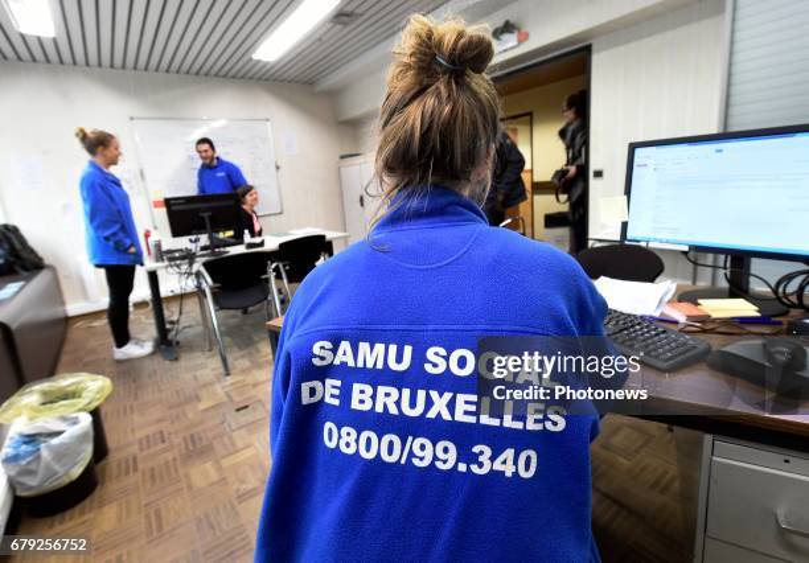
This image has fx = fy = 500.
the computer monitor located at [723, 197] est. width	0.47 metres
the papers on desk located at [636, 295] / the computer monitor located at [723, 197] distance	0.33 metres
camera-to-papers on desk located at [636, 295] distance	1.36 metres
